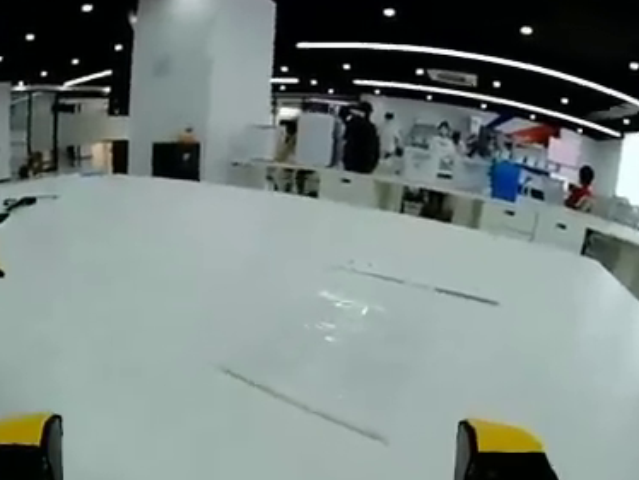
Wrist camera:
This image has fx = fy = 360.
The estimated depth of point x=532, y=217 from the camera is 2.26 metres.
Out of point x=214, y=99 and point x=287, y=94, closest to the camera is point x=214, y=99.
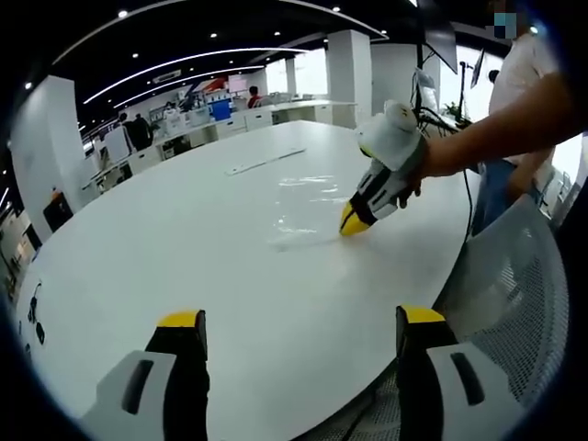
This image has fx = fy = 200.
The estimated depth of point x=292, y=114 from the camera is 3.01 metres.
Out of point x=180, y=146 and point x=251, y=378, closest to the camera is point x=251, y=378.
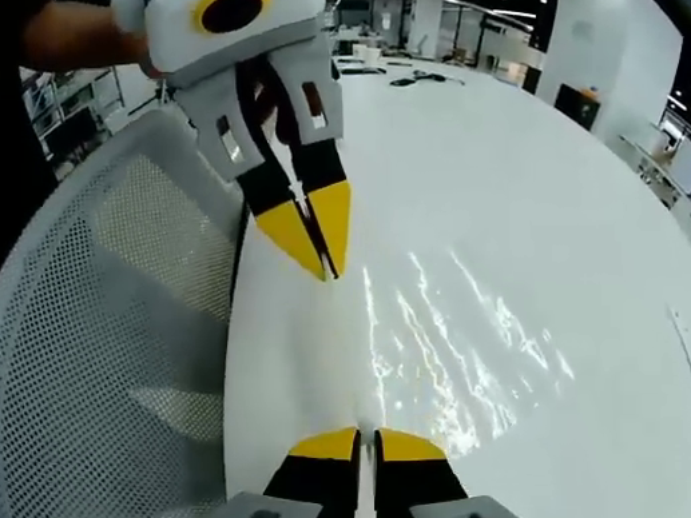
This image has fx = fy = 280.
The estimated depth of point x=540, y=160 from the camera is 0.46 metres.
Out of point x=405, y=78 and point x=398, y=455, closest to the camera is point x=398, y=455.
